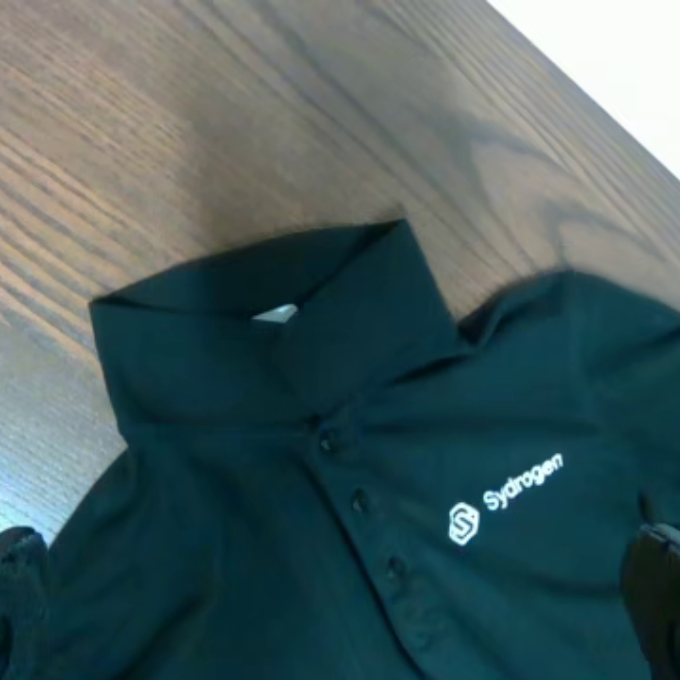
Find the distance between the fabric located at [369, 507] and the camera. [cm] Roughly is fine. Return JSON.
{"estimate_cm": 35}
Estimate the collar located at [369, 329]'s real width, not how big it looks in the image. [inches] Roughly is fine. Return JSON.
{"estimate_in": 4}
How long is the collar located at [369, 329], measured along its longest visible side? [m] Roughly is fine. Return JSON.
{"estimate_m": 0.19}
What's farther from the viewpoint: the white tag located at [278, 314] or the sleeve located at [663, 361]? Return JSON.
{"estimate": "sleeve"}
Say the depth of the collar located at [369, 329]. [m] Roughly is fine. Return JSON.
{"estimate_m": 0.36}
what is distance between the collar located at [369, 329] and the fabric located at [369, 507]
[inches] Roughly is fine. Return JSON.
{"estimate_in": 4}
